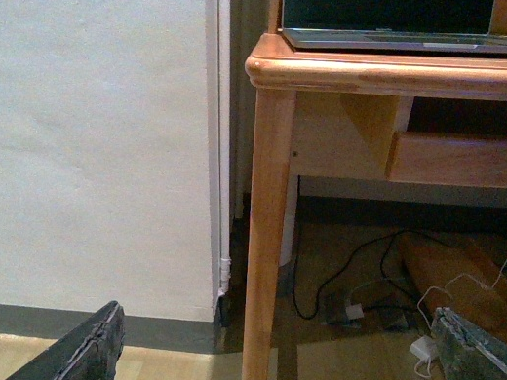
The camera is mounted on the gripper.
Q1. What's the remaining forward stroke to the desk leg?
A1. Approximately 31 cm.

